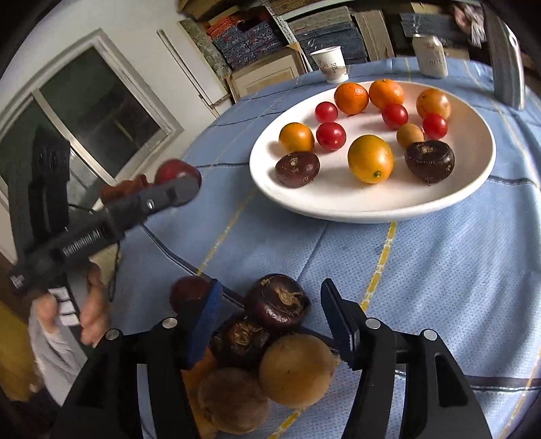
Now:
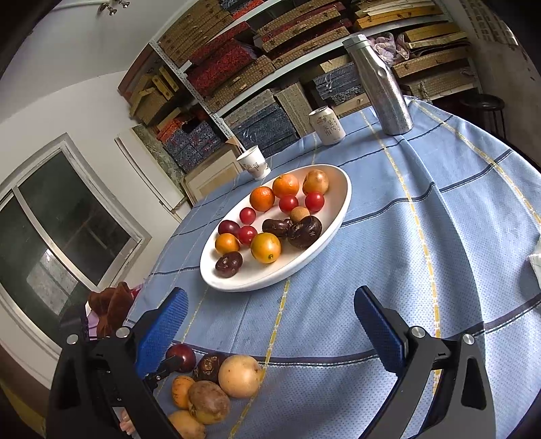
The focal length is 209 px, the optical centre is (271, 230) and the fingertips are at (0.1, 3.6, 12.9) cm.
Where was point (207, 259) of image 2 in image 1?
[262, 154]
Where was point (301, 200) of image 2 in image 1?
[412, 118]
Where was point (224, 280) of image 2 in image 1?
[285, 189]
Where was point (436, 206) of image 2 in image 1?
out of view
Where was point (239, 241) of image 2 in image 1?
[317, 140]
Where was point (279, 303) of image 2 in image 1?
[378, 255]
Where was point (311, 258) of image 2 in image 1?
[443, 205]
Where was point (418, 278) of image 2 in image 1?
out of view
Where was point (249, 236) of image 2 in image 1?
[335, 137]
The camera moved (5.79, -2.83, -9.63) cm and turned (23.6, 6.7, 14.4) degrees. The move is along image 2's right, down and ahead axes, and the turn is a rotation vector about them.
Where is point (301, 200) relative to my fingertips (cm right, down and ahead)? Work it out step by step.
In image 1: (412, 118)
Lens distortion: too large to triangulate
Depth ≈ 33.5 cm
Right of the camera = (x - centre x) × depth / focal length = (301 - 271) × 33.5 / 209 = 4.8 cm
Down from the camera = (y - centre y) × depth / focal length = (200 - 230) × 33.5 / 209 = -4.8 cm
From the fingertips = (right, down, depth) - fingertips = (4.8, -4.8, 33.5) - (0.1, 3.6, 12.9) = (4.7, -8.4, 20.6) cm
Is that point where the fingertips would close? no
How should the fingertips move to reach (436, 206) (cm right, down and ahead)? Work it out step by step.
In image 1: out of view, so can't triangulate
Depth ≈ 16.6 cm
Right of the camera ≈ 17.0 cm
Down from the camera ≈ -2.4 cm
From the fingertips = (right, down, depth) - fingertips = (17.0, -2.4, 16.6) - (0.1, 3.6, 12.9) = (16.9, -6.0, 3.7) cm
Is that point where the fingertips would close? no
